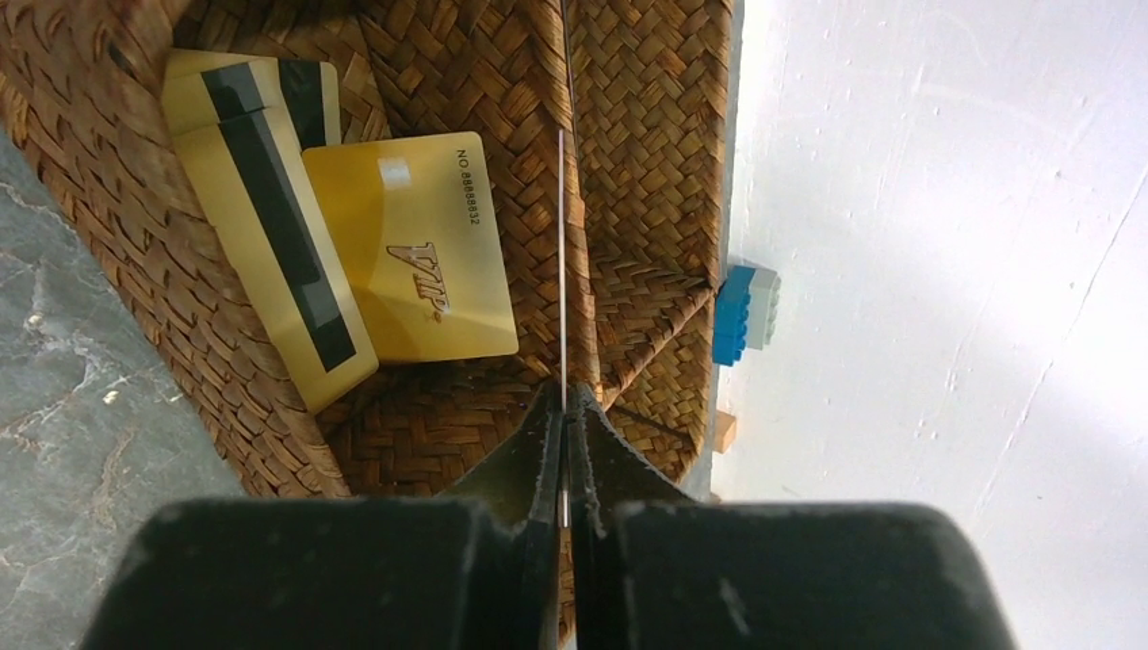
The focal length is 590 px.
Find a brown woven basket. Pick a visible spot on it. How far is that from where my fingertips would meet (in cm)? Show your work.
Where the fingertips would meet: pixel (564, 393), depth ≈ 15.0 cm
Brown woven basket: pixel (452, 64), depth ≈ 16.4 cm
Ahead = object depth − fingertip depth = 16.4 − 15.0 = 1.4 cm
Right of the fingertips ≈ -3.2 cm
Down from the fingertips ≈ -9.1 cm
Distance = √(ahead² + right² + down²) = √(1.4² + (-3.2)² + (-9.1)²) = 9.7 cm
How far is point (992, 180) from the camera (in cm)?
37.5
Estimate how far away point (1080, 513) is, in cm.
44.7
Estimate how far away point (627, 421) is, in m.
0.348
